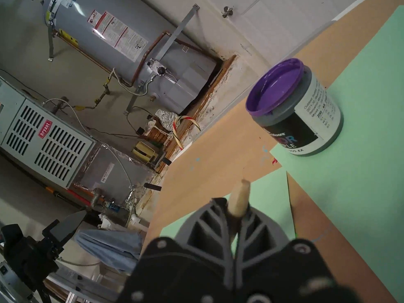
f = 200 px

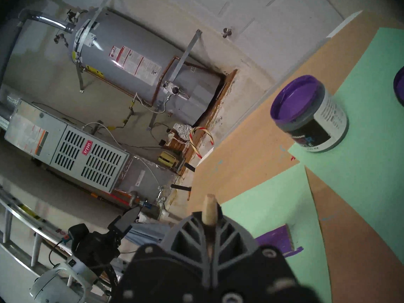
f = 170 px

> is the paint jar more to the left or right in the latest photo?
Right.
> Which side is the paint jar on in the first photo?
Right.
